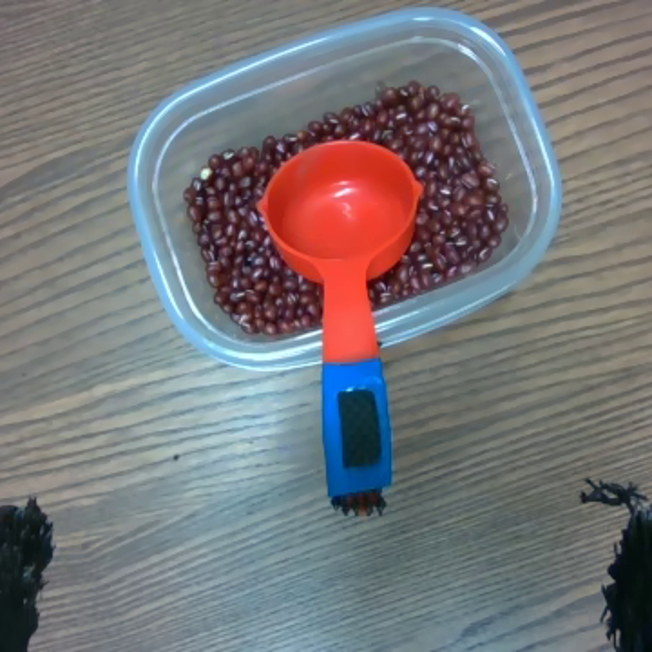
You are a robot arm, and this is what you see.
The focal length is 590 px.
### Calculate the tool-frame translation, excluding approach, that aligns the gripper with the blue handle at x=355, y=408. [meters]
right: 0.006 / down: 0.039

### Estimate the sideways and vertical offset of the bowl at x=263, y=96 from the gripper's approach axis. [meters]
left: 0.031 / up: 0.056

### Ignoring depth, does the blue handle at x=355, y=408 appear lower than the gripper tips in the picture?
no

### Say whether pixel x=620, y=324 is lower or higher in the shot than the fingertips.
higher

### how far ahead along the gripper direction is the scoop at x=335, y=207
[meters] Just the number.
0.192

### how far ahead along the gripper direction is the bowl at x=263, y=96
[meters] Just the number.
0.183

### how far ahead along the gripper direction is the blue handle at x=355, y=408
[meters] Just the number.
0.099

